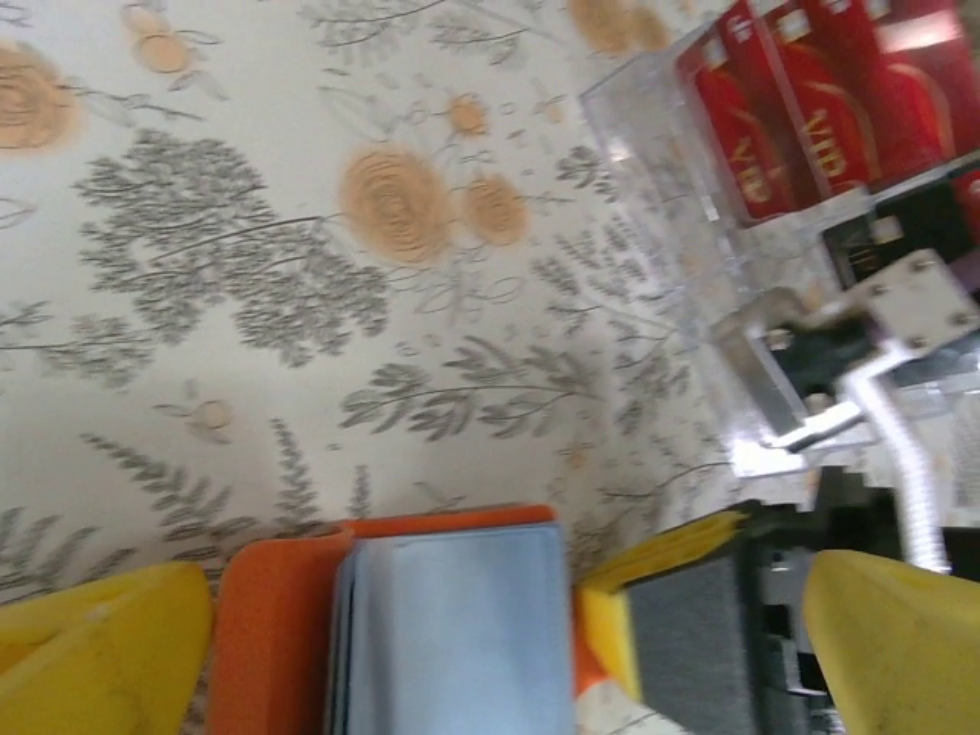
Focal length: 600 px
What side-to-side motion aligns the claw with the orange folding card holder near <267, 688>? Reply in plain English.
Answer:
0.054 meters left.
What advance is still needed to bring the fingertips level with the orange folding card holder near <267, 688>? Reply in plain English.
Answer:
0.020 meters.
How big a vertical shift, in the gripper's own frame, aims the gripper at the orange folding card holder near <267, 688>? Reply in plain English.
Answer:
Jog 0.053 meters down.
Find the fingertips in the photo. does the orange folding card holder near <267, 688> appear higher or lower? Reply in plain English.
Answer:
The orange folding card holder near <267, 688> is lower in the photo.
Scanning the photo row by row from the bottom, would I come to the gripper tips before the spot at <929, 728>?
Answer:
No.
